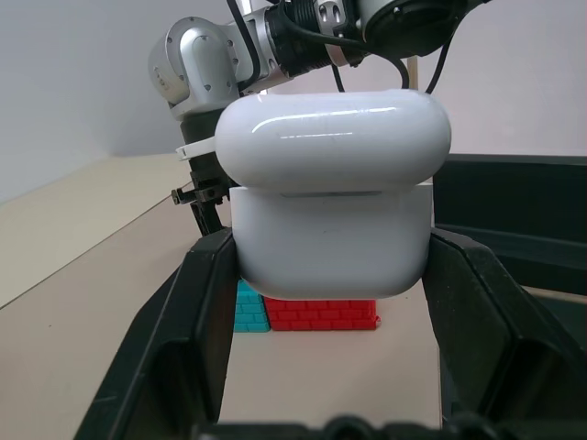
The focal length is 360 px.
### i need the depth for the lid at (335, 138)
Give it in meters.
0.070 m

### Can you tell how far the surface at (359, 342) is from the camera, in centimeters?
22.4 cm

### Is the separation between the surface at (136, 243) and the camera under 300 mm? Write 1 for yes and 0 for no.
0

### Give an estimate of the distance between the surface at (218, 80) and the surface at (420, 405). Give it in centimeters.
24.8 cm

